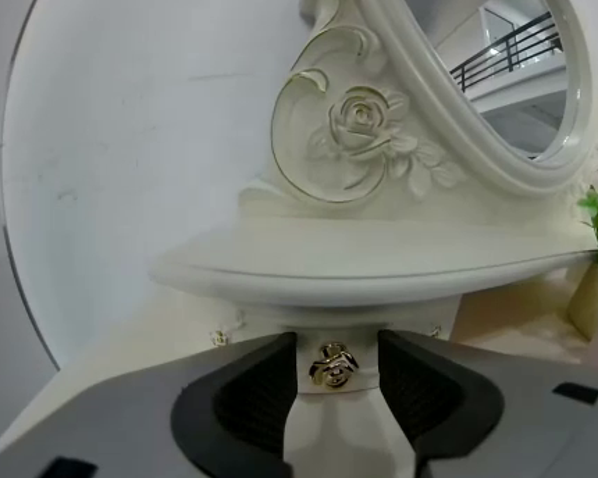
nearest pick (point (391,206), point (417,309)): point (417,309)
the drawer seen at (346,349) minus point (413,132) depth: -3 inches
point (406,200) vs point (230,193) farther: point (230,193)
